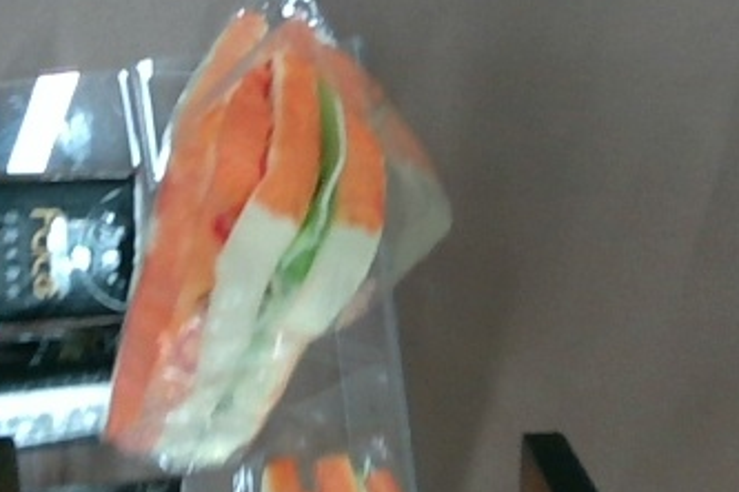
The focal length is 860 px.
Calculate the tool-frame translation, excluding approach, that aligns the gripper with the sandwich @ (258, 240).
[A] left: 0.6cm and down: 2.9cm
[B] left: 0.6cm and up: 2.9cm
B
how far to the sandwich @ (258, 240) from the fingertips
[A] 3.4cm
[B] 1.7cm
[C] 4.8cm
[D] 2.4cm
C
